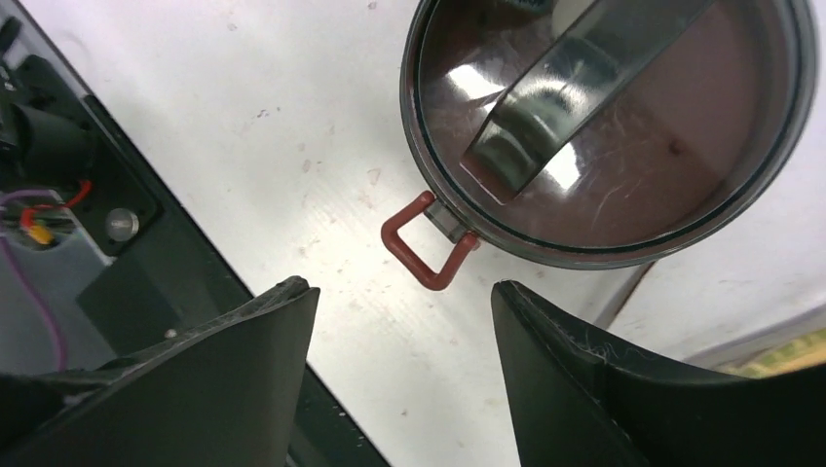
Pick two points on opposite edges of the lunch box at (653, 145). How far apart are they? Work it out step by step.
Actual span ≈ 13.1 cm
Edge pixels: (409, 145), (795, 145)
Span in pixels = 795 − 409 = 386 px
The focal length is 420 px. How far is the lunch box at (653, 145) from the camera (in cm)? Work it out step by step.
Distance from the camera = focal length × actual span / span in pixels = 420 × 13.1 / 386 = 14.3 cm
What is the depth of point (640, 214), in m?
0.151
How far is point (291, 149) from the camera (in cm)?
36.1
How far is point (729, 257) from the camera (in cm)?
30.9
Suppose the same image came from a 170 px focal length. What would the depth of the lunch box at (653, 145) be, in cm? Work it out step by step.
Distance from the camera = focal length × actual span / span in pixels = 170 × 13.1 / 386 = 5.8 cm
